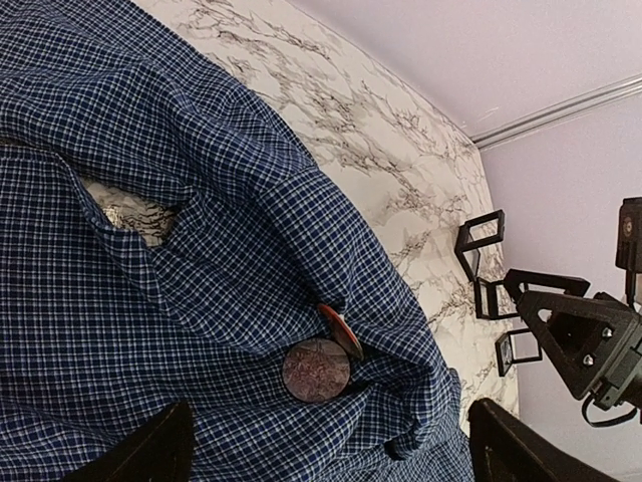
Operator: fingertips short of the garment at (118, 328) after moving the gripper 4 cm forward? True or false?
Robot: True.
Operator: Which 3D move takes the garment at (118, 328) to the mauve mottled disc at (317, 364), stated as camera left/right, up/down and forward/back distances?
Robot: Right: 10.8 cm; down: 2.9 cm; forward: 4.8 cm.
